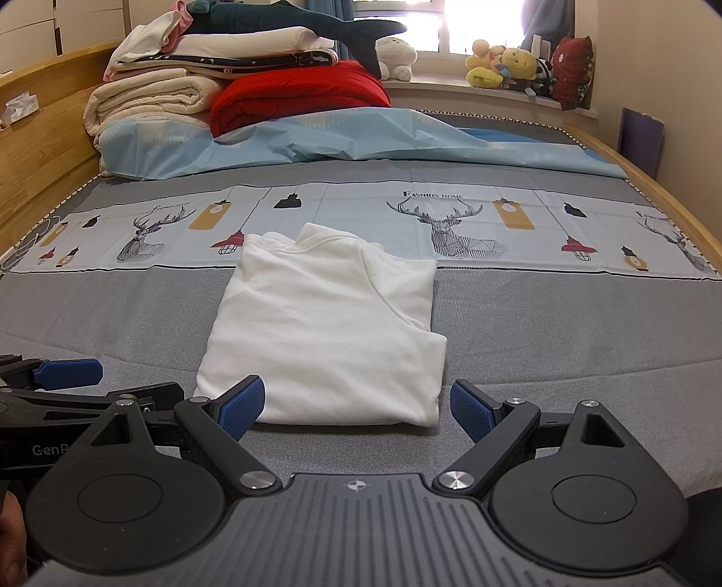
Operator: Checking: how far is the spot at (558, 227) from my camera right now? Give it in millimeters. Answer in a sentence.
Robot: The distance between the lens and the spot at (558, 227) is 566 mm.
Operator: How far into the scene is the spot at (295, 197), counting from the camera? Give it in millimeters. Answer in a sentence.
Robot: The spot at (295, 197) lies at roughly 694 mm from the camera.
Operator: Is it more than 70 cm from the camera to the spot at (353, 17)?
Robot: yes
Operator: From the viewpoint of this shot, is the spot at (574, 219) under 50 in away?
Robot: yes
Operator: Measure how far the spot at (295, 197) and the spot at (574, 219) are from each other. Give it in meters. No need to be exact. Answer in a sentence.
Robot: The distance separating the spot at (295, 197) and the spot at (574, 219) is roughly 0.60 m.
